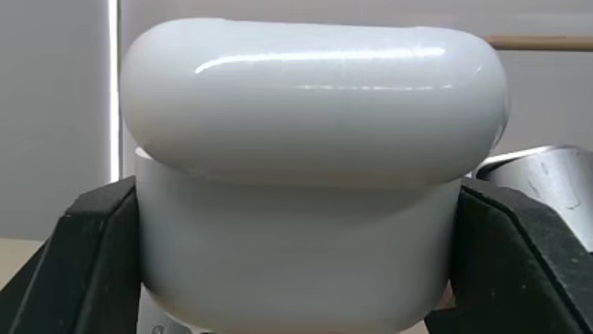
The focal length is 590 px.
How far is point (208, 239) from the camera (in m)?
0.087
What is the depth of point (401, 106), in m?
0.072
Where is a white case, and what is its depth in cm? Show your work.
Position in the image: (309, 193)
Opposite edges: (135, 172), (459, 187)
Size in the image = sqrt((459 - 135)^2 + (187 - 172)^2) = 324 px
Physical size: about 4.8 cm
Depth = focal length * physical size / size in the image = 590 * 4.8 / 324 = 8.7 cm
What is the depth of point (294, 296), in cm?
9.0
